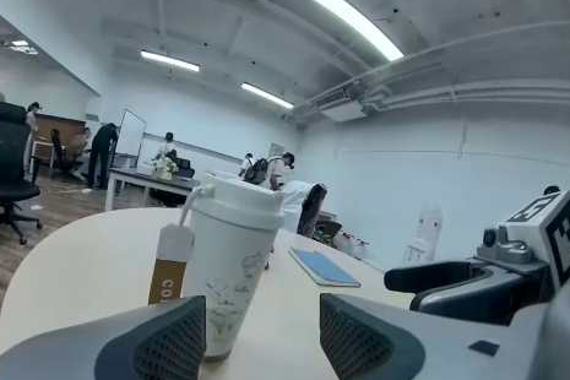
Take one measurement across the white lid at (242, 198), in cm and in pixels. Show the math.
True size ≈ 3.0 cm
Edges: (235, 224), (247, 184)
Size in the image = √((247 − 235)² + (224 − 184)²) = 42 px
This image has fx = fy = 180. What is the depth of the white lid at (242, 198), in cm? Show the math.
Distance from the camera = focal length × true size / size in the image = 180 × 3.0 / 42 = 12.9 cm
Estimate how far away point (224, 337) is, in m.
0.160
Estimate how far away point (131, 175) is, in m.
1.386
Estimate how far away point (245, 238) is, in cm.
13.7
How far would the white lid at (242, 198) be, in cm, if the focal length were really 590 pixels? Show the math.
Distance from the camera = focal length × true size / size in the image = 590 × 3.0 / 42 = 42.1 cm
